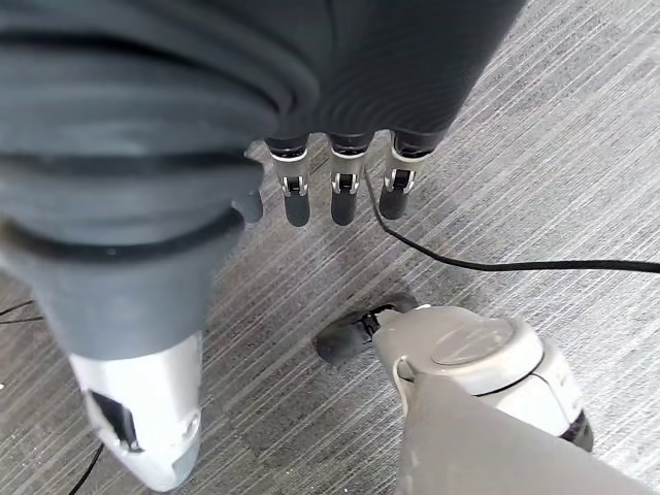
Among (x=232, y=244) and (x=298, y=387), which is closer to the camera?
(x=232, y=244)

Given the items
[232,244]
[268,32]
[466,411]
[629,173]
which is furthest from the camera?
[629,173]

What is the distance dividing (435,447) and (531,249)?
45.9 cm

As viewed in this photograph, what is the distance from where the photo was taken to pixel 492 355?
21.2cm

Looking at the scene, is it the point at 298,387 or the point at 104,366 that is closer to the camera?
the point at 104,366

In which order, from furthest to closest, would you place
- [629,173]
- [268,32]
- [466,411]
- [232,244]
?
[629,173] → [466,411] → [232,244] → [268,32]

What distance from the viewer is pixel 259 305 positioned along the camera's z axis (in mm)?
572

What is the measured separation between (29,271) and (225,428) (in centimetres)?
62.1

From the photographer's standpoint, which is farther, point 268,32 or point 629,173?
point 629,173

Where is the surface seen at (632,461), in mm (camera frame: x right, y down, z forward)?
(488, 303, 489)

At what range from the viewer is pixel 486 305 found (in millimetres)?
521

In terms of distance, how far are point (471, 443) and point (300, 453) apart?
19.02 inches

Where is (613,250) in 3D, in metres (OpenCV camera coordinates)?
(0.454, -0.021, 0.496)

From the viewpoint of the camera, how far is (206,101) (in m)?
0.046

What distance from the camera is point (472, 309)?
1.720ft

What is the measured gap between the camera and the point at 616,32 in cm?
49.0

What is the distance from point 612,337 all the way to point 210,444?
678 millimetres

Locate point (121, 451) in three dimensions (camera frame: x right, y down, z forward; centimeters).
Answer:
(-4.2, 4.1, 7.1)

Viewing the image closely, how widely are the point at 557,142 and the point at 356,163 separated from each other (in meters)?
0.510

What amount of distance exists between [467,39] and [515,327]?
0.213m

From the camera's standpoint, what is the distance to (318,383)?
1.830 ft

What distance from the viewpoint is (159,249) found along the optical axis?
5.0cm

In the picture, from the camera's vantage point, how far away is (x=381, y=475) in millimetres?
544
